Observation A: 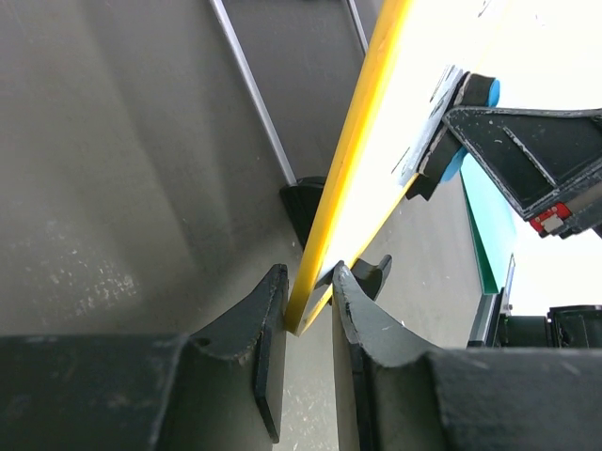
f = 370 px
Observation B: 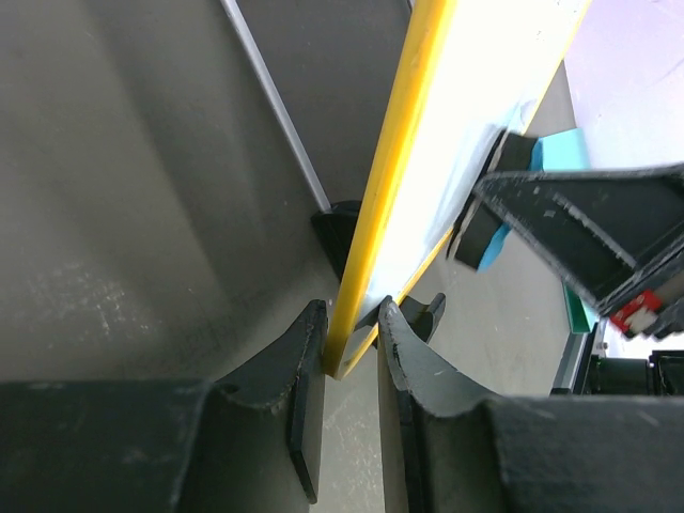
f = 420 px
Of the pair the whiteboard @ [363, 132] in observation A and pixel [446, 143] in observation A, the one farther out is pixel [446, 143] in observation A.
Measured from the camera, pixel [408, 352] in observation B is ninety-six millimetres away.
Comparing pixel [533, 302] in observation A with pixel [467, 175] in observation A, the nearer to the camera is pixel [467, 175] in observation A.
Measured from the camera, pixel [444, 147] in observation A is two hundred forty-two millimetres away.
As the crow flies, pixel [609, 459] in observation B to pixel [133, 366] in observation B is one hundred fourteen millimetres.
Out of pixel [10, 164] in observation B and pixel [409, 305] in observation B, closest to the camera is pixel [10, 164] in observation B.
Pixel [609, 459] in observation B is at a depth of thirty millimetres.
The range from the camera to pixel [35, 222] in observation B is ninety-nine millimetres.
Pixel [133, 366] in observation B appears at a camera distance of one hundred thirteen millimetres.
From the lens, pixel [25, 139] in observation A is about ninety-seven millimetres away.
